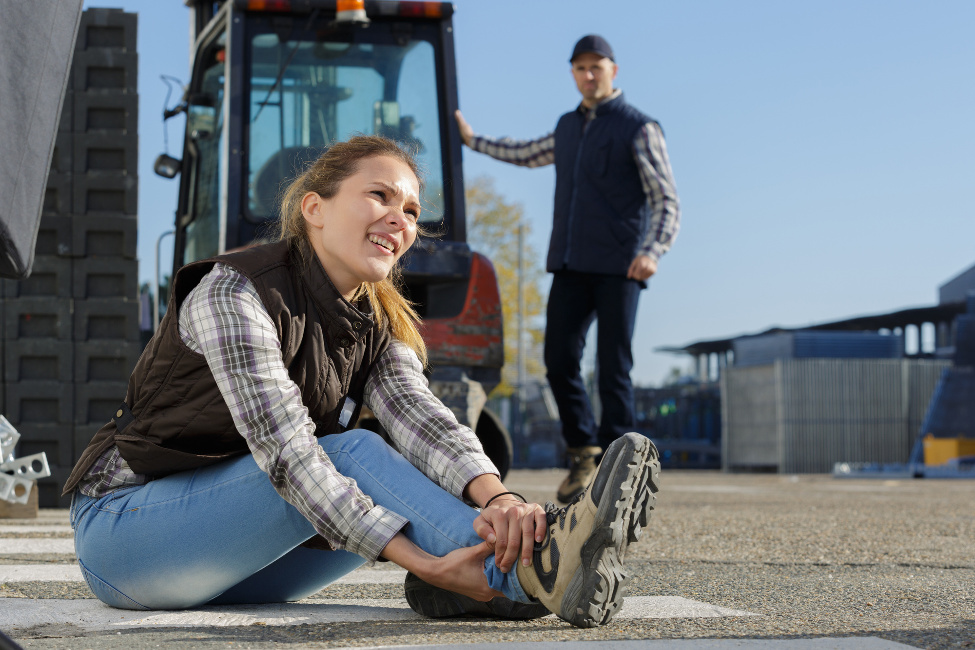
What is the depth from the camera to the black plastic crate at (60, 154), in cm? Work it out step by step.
Edge pixels: (62, 132), (61, 171)
Actual span across the view ≈ 24.6 cm
Span in pixels = √((62 - 61)² + (171 - 132)²) = 39 px
Focal length ≈ 1080 px
Distance from the camera = focal length · actual span / span in pixels = 1080 · 24.6 / 39 = 681.2 cm
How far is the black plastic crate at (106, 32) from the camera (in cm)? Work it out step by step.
Edge pixels: (78, 29), (137, 29)
Actual span across the view ≈ 36.8 cm
Span in pixels = 137 - 78 = 59 px
Distance from the camera = focal length · actual span / span in pixels = 1080 · 36.8 / 59 = 673.6 cm
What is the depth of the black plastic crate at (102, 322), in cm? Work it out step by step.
Edge pixels: (74, 319), (138, 320)
Actual span across the view ≈ 39.1 cm
Span in pixels = √((138 - 74)² + (320 - 319)²) = 64 px
Distance from the camera = focal length · actual span / span in pixels = 1080 · 39.1 / 64 = 659.8 cm
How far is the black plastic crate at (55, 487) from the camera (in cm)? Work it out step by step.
Edge pixels: (51, 463), (51, 507)
Actual span across the view ≈ 26.5 cm
Span in pixels = 507 - 463 = 44 px
Distance from the camera = focal length · actual span / span in pixels = 1080 · 26.5 / 44 = 650.5 cm
